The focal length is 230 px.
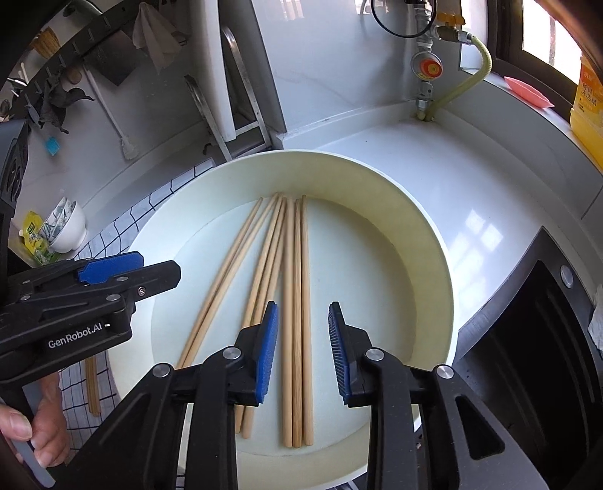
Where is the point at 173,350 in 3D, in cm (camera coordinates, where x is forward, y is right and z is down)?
(18.6, -12.5, 9.0)

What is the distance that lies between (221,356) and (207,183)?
0.689ft

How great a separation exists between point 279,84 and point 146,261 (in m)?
0.278

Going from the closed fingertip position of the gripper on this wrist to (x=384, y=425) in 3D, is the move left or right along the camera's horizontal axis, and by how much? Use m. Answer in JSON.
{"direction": "right", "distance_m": 0.020}

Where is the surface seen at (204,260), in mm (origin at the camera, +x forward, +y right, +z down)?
(234, -105, 3)

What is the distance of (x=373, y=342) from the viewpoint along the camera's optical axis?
166 millimetres

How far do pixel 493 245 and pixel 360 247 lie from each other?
0.177 meters

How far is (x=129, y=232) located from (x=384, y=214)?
40.2 centimetres

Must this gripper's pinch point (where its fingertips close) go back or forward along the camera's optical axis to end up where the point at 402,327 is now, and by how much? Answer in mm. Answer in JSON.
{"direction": "forward", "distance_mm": 37}

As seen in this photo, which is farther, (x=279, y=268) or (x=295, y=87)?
(x=295, y=87)

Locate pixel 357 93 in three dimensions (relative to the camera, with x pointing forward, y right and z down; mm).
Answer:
(305, 90, -270)

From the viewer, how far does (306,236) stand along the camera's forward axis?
223 millimetres

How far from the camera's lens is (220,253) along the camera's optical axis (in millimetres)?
235

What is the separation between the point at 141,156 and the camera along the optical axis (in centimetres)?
41.8

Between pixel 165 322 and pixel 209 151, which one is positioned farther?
pixel 209 151

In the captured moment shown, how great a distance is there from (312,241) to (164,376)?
18.1 cm

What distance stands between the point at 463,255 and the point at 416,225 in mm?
105

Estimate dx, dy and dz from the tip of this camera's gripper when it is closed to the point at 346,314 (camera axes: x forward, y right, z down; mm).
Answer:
(52, 34, 10)

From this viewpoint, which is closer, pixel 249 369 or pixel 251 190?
pixel 249 369

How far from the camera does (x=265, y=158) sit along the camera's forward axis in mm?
225

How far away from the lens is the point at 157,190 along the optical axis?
1.074 ft

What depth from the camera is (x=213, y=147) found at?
0.417m

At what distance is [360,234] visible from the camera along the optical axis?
8.60 inches

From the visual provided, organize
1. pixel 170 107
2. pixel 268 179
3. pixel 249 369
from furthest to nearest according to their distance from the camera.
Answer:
1. pixel 170 107
2. pixel 268 179
3. pixel 249 369

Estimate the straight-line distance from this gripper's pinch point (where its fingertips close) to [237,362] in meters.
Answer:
0.062

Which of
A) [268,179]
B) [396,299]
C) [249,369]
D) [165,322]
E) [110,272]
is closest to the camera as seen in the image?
[249,369]

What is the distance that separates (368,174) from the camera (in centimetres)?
18.9
